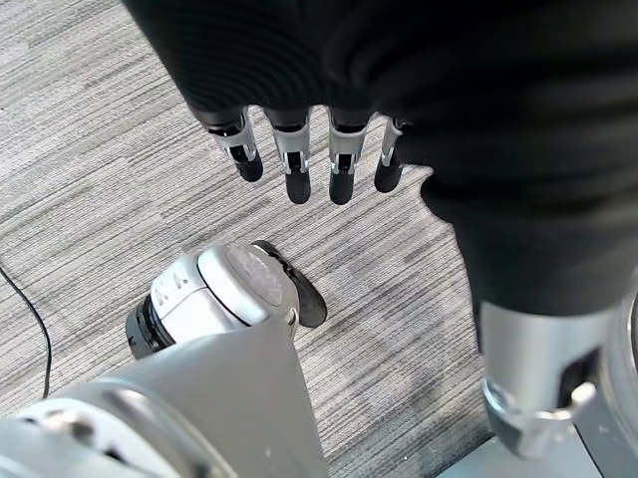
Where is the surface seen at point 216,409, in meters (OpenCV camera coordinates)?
(-0.039, 0.055, 0.112)

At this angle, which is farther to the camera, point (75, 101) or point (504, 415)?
point (75, 101)

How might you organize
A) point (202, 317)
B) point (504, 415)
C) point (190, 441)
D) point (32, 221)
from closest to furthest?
1. point (504, 415)
2. point (190, 441)
3. point (202, 317)
4. point (32, 221)

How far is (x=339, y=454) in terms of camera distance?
19.99 inches

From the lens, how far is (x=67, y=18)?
0.536m

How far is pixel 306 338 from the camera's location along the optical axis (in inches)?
20.37

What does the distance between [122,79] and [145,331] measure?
545mm

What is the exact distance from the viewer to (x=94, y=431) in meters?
0.080

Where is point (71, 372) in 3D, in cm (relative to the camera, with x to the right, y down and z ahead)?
(-40.4, 18.4, 49.4)

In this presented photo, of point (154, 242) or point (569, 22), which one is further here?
point (154, 242)

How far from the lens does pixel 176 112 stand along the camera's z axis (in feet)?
1.753

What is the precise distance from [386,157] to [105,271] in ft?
1.685

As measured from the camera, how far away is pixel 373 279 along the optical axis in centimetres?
53.4

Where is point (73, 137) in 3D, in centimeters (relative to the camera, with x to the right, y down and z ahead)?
(-41.9, -19.9, 51.6)

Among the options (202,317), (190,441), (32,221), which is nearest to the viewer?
(190,441)

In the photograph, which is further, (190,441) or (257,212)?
(257,212)

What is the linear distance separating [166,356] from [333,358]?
0.416 metres

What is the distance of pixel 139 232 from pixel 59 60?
0.336m

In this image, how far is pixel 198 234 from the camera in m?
0.519

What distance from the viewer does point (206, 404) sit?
11.0 centimetres

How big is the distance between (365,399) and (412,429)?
9.3 cm

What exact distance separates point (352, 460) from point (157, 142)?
0.620m

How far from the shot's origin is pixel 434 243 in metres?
0.547
